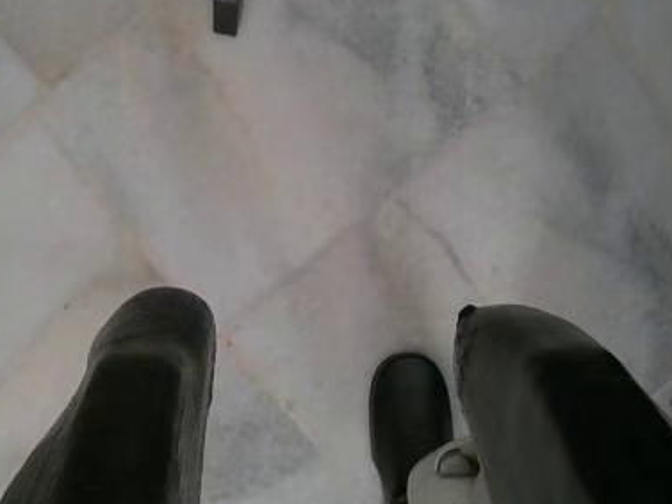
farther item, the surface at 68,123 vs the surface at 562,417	The surface at 68,123.
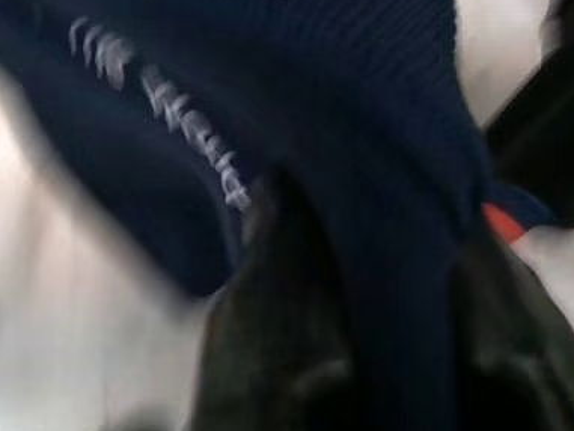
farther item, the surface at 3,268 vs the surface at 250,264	The surface at 3,268.
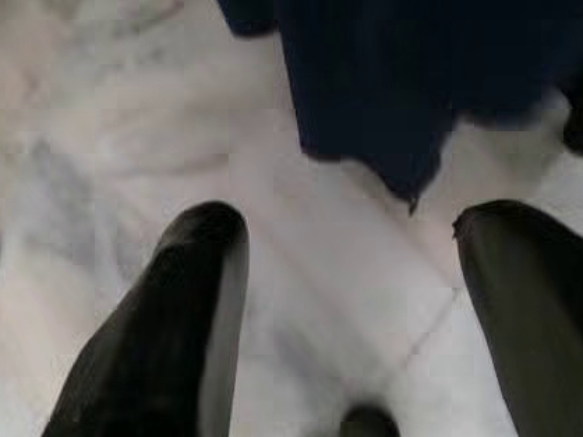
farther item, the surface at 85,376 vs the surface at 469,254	The surface at 469,254.
